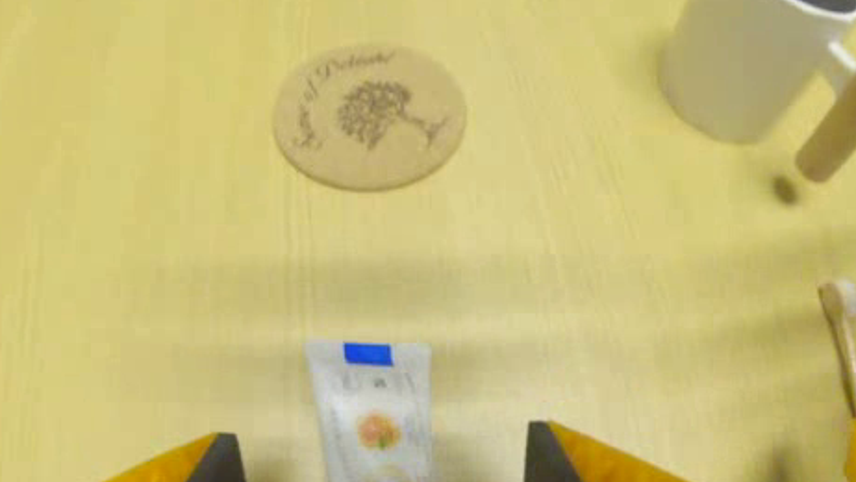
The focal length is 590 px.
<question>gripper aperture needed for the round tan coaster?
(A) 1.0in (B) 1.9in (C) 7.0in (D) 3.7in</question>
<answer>D</answer>
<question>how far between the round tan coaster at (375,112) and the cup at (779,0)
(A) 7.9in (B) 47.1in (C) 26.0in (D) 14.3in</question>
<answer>A</answer>
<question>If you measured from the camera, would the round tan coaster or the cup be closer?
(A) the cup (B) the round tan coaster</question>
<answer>A</answer>
